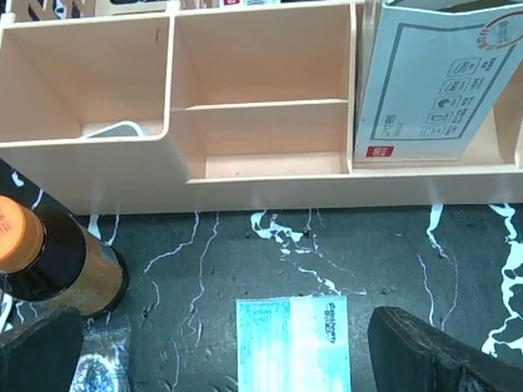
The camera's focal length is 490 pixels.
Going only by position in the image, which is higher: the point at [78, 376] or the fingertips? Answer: The fingertips
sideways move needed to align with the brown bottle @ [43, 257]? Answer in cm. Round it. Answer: Left 8 cm
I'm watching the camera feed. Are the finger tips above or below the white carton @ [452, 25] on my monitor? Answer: Below
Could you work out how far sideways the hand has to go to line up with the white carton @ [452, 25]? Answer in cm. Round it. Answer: Right 7 cm
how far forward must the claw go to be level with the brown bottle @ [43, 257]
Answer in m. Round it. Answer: Roughly 0.05 m
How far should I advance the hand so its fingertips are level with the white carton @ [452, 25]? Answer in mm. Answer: Roughly 72 mm
